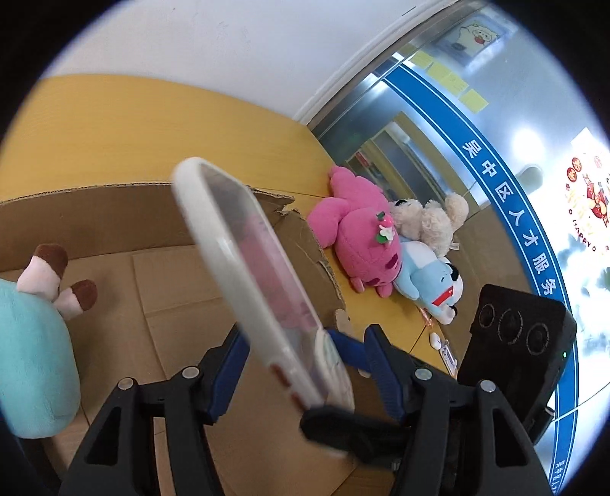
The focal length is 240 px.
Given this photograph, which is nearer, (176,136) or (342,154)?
(176,136)

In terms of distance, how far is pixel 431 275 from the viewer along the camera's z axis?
1.423 ft

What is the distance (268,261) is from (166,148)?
11.96 inches

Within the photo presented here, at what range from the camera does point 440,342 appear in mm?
527

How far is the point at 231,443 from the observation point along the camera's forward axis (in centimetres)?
15.4

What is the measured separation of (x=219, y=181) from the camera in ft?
0.308

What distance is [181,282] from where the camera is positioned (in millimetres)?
207

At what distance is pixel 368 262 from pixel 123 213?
1.082 ft

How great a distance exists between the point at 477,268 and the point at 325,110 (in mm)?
734

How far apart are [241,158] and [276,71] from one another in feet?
1.243

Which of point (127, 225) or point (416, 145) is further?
point (416, 145)

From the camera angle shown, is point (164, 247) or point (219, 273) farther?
point (164, 247)

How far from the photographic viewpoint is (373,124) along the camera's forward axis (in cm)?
68.7

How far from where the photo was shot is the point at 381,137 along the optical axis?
2.235 ft

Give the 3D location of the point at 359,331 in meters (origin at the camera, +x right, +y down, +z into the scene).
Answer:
(0.087, 0.109, 0.367)

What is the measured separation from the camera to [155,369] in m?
0.151

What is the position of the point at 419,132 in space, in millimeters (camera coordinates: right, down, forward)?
(357, -415, 589)

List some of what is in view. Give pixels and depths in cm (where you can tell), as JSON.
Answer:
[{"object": "cream plush", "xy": [431, 221], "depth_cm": 43.9}, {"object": "pink plush", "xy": [358, 244], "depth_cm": 36.3}, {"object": "yellow table", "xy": [152, 125], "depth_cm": 27.8}, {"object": "clear phone case", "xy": [263, 289]}, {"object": "open cardboard box", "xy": [160, 289], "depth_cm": 18.8}]
